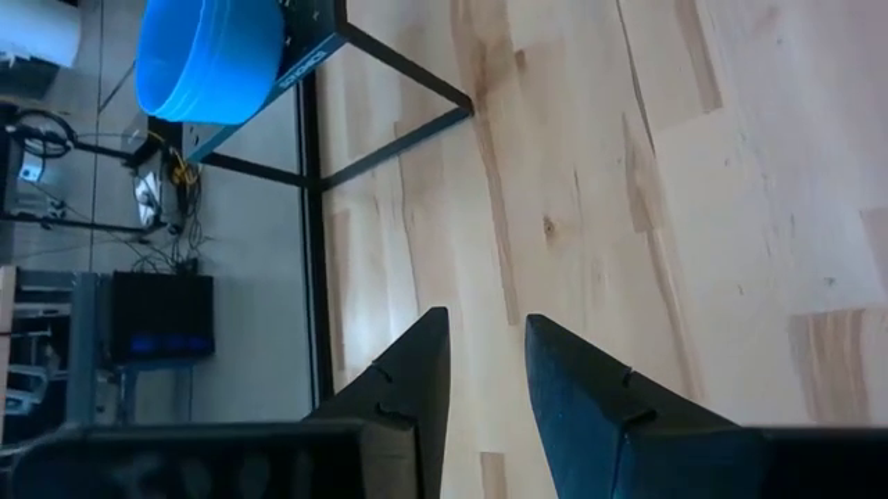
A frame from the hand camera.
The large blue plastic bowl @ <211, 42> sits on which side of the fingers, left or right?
Left.
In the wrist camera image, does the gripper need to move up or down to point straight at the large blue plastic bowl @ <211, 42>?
Up.
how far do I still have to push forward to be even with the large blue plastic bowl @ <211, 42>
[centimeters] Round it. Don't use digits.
Twenty centimetres.
